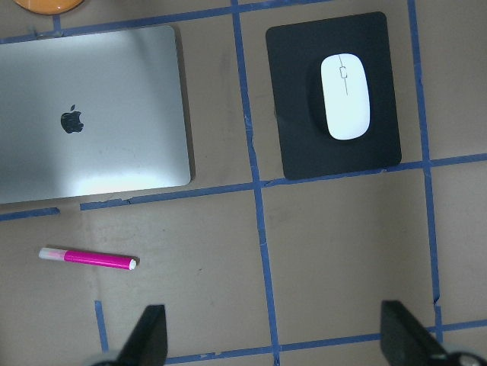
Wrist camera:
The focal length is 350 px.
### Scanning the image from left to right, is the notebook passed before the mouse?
yes

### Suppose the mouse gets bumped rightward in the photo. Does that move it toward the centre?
no

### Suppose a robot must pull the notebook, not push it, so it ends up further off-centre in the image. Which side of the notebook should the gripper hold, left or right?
left

